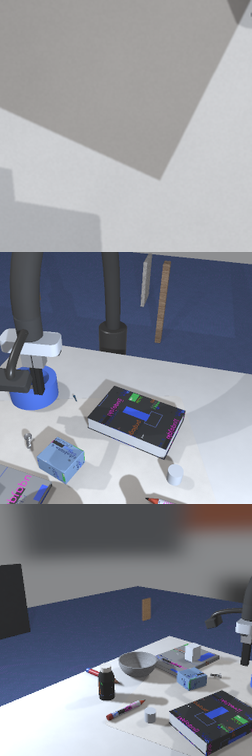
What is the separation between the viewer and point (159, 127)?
0.562 feet

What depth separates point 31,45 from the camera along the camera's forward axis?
169 millimetres

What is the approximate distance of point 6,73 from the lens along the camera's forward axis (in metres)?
0.172

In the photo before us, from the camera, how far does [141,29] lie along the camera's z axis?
165 mm
